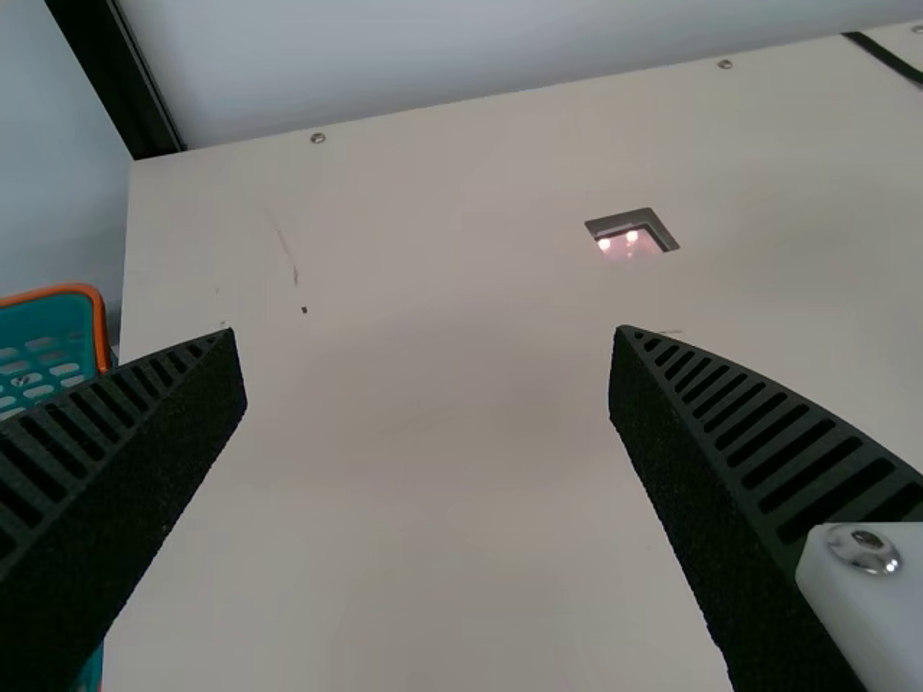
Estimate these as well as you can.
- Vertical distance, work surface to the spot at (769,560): 243 mm
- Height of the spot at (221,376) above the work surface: 214 mm
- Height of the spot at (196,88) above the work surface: 29 mm
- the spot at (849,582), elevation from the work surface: 252 mm
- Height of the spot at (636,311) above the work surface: 0 mm
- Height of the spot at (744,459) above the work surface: 237 mm
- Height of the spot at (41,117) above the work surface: 25 mm
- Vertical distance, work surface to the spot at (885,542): 251 mm
